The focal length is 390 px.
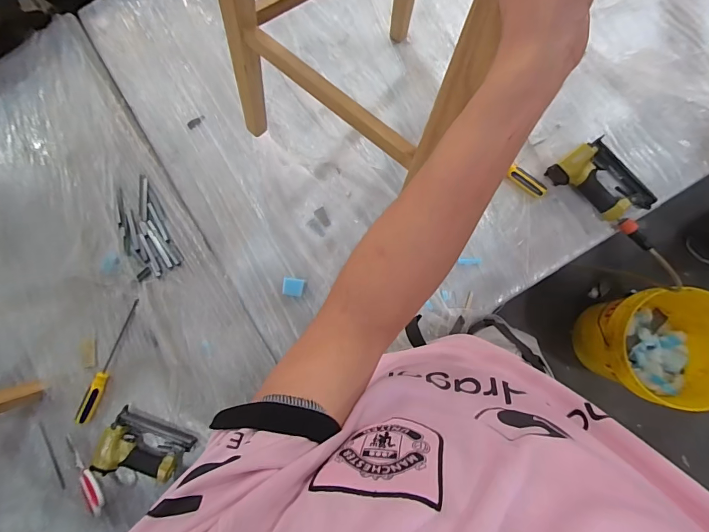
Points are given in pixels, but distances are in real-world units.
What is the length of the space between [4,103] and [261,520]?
128.6 cm

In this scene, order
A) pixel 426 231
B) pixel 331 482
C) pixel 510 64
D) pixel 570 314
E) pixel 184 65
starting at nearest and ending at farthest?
pixel 331 482, pixel 510 64, pixel 426 231, pixel 184 65, pixel 570 314

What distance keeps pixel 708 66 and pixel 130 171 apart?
1327mm

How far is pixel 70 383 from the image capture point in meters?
0.883

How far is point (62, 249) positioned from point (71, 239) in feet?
0.099

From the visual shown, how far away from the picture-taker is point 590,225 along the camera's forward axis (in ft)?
2.720

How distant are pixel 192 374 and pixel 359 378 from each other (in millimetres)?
691

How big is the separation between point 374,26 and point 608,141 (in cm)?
59.7

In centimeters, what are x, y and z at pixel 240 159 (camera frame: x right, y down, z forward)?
(-26.8, -25.0, 91.3)

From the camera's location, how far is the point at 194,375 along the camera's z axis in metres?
0.861

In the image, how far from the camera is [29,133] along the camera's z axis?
3.203ft

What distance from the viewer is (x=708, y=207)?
1.391 meters

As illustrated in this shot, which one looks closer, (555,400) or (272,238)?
(555,400)

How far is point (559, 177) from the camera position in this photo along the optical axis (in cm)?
83.3

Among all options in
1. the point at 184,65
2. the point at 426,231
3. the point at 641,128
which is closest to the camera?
the point at 426,231

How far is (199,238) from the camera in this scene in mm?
904

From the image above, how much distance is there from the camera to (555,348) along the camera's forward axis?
139.3 centimetres

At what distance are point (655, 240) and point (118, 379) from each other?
1.728 meters

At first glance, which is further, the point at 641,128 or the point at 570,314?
the point at 570,314

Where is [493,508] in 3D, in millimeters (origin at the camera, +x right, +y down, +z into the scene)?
(71, 124, 198)

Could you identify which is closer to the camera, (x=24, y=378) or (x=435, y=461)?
(x=435, y=461)

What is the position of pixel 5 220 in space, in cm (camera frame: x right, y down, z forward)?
(-85.6, -11.2, 95.1)

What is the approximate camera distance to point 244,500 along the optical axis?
0.189 metres
